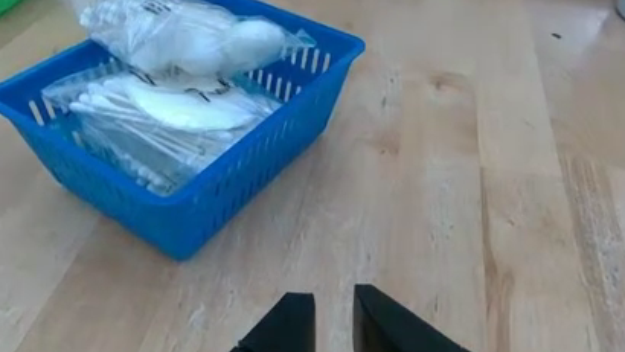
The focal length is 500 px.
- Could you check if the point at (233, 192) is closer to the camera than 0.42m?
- yes
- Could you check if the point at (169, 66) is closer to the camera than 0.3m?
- yes
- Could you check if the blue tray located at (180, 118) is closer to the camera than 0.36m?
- yes
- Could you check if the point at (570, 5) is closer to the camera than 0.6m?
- yes
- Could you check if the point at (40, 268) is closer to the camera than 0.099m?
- no
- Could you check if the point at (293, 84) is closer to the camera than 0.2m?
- no
